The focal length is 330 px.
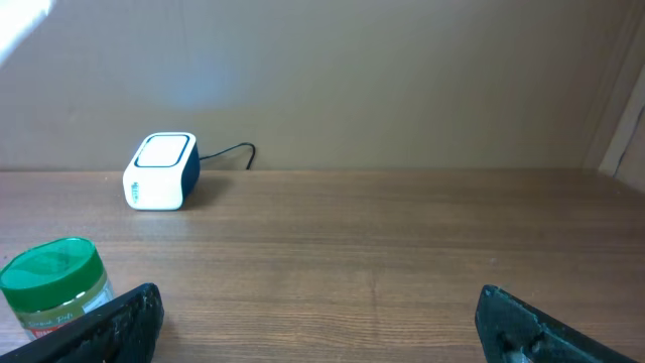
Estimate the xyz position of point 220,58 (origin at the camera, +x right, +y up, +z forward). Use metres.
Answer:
(-0.171, 0.210, 0.562)

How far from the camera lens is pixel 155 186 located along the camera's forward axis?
48.4 centimetres

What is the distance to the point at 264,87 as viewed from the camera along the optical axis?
0.58 metres

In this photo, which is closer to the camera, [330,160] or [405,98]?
[405,98]

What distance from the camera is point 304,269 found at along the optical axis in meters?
0.38

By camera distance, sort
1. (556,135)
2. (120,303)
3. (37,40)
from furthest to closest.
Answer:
(556,135), (37,40), (120,303)

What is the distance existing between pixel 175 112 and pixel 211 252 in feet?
1.04

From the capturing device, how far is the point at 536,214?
0.48 m

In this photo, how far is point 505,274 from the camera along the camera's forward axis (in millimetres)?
369

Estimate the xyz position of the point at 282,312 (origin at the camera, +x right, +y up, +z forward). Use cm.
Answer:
(-3.6, -13.0, 32.4)

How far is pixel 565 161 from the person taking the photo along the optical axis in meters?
0.64

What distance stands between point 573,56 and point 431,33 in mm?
253

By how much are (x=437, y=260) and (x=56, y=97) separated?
698 mm

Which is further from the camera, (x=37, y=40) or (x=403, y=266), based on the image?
(x=37, y=40)

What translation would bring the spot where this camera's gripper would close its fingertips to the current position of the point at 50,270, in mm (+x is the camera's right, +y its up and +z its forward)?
(-214, -37, 164)

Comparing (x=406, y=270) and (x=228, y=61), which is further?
(x=228, y=61)

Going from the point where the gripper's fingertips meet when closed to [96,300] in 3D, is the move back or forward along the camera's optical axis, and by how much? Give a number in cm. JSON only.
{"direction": "forward", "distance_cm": 18.2}

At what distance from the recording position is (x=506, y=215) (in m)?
0.48

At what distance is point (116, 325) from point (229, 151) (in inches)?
22.94

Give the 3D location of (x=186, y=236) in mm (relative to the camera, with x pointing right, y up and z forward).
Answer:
(-179, -75, 441)

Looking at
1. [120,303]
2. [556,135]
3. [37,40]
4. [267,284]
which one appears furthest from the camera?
[556,135]

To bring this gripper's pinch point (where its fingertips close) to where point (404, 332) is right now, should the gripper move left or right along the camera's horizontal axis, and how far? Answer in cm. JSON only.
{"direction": "right", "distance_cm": 7.9}

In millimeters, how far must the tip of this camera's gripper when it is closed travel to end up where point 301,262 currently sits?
304

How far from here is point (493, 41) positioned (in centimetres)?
54.8

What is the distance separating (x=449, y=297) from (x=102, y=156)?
66.1 centimetres

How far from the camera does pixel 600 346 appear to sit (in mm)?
61

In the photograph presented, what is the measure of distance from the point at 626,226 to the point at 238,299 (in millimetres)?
529
